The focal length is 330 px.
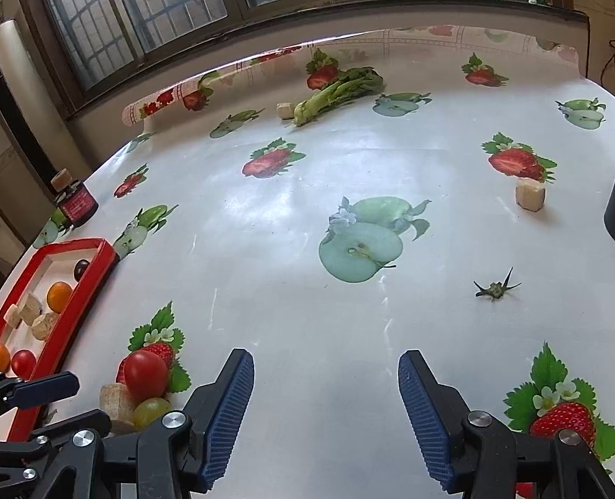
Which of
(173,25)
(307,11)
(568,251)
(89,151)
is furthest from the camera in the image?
(89,151)

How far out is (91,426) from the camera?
13.5 cm

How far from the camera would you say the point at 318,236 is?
254 millimetres

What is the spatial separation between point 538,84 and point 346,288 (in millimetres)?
478

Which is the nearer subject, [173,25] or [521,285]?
[521,285]

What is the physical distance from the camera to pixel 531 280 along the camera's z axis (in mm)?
174

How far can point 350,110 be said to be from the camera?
0.41 metres

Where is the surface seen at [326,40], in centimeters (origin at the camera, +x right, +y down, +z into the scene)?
(2.6, -34.7, 45.7)

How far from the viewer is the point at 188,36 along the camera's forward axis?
4.220ft

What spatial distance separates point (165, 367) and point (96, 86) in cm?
219.8

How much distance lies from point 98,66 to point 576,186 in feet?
7.97

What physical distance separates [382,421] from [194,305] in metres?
0.16

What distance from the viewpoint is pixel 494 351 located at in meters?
0.15

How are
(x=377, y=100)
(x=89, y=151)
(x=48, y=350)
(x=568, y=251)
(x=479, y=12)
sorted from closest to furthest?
(x=568, y=251) < (x=48, y=350) < (x=377, y=100) < (x=479, y=12) < (x=89, y=151)

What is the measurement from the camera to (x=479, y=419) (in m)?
0.07

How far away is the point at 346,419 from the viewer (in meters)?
0.15

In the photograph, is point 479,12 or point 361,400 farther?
point 479,12

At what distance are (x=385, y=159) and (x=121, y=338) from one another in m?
0.29

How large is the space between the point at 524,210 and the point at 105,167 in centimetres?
68.2

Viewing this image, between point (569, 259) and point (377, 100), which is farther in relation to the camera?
point (377, 100)

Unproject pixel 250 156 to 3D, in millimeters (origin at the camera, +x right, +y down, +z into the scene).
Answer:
(-72, -116, 390)

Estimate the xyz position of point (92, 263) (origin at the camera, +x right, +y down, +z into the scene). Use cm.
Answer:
(-21.7, 1.0, 27.7)

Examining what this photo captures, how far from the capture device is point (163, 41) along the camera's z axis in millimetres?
1414
